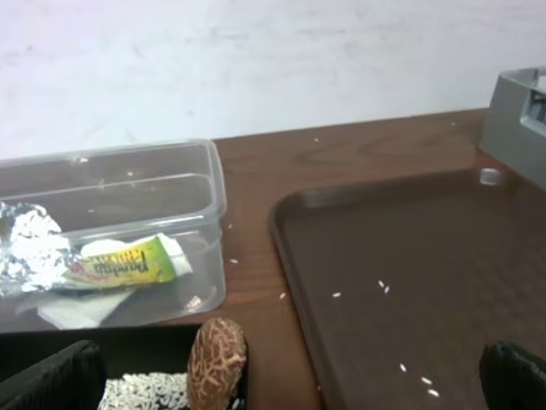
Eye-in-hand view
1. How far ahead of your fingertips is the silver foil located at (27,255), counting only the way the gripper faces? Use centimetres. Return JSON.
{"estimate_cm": 13.6}
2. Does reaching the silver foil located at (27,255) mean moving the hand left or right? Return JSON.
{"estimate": "left"}
